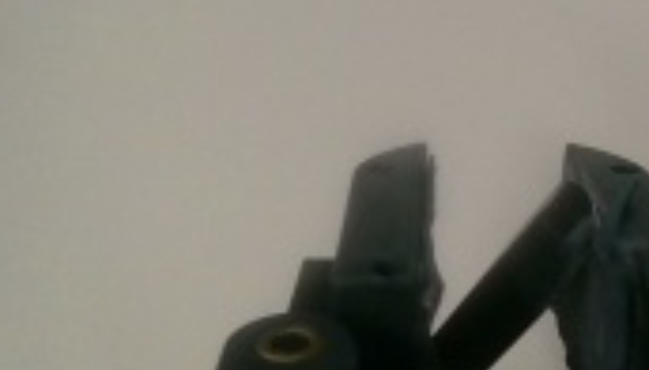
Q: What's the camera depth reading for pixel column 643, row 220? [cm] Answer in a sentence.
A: From where the picture was taken, pixel column 643, row 220 is about 8.4 centimetres away.
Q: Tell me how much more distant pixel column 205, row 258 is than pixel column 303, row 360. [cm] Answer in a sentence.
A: The depth of pixel column 205, row 258 exceeds that of pixel column 303, row 360 by 11.8 centimetres.
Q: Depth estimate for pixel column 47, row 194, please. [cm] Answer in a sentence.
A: The range from the camera to pixel column 47, row 194 is 21.9 centimetres.
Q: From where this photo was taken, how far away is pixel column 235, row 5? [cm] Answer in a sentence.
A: Pixel column 235, row 5 has a depth from the camera of 23.0 centimetres.
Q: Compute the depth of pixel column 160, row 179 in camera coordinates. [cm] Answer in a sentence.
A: In this image, the depth of pixel column 160, row 179 is roughly 20.8 centimetres.
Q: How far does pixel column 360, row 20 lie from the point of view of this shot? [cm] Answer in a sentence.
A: Pixel column 360, row 20 sits 21.0 centimetres from the camera.
